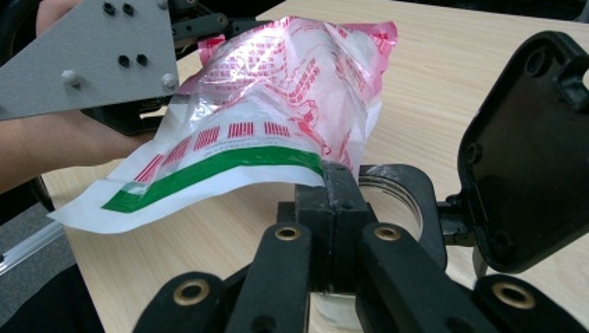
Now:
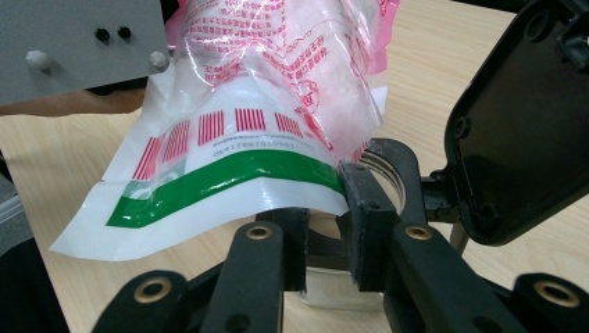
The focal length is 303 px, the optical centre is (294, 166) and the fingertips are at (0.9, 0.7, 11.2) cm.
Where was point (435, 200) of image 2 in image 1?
[452, 224]
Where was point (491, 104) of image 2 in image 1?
[499, 132]
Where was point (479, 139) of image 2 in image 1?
[492, 164]
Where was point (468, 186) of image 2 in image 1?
[483, 212]
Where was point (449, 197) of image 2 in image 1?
[466, 221]
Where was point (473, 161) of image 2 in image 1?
[486, 186]
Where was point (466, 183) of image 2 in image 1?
[480, 209]
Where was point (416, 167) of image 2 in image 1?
[431, 192]
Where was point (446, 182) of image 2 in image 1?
[462, 206]
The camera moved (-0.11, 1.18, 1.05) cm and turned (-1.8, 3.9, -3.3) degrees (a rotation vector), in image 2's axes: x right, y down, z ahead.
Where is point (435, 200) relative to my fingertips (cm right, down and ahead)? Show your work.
Match in image 1: (452, 224)
Lens distortion: small
Without the rotation = (452, 224) rotated by (1.8, -3.9, 3.3) degrees = (423, 221)
Disparity in y = 221 - 200 = 21 px
Pixels from centre = 221 - 166 = 55 px
Depth = (focal length × move down - pixels from centre × move ahead) / disparity = (303 × 1.18 - 55 × 1.05) / 21 = (357.54 - 57.75) / 21 = 299.79 / 21 = 14.3 cm
Right of the camera = (x - centre x) × depth / focal length = (435 - 294) × 14.3 / 303 = 6.7 cm
Down from the camera = (y - centre y) × depth / focal length = (200 - 166) × 14.3 / 303 = 1.6 cm
From the fingertips = (right, down, depth) - fingertips = (6.7, 1.6, 14.3) - (0.9, 0.7, 11.2) = (5.8, 0.9, 3.1) cm
Would closing now pinch that exact spot? no
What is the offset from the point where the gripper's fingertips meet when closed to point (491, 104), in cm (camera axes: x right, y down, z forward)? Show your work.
Match in image 1: (499, 132)
Lens distortion: small
Without the rotation = (499, 132) rotated by (1.8, -3.9, 3.3) degrees = (473, 135)
Disparity in y = 135 - 104 = 31 px
Pixels from centre = 135 - 166 = -31 px
Depth = (focal length × move down - pixels from centre × move ahead) / disparity = (303 × 1.18 - (-31) × 1.05) / 31 = (357.54 - (-32.55)) / 31 = 390.09 / 31 = 12.6 cm
Right of the camera = (x - centre x) × depth / focal length = (491 - 294) × 12.6 / 303 = 8.2 cm
Down from the camera = (y - centre y) × depth / focal length = (104 - 166) × 12.6 / 303 = -2.6 cm
From the fingertips = (right, down, depth) - fingertips = (8.2, -2.6, 12.6) - (0.9, 0.7, 11.2) = (7.3, -3.3, 1.4) cm
Would closing now pinch that exact spot? no
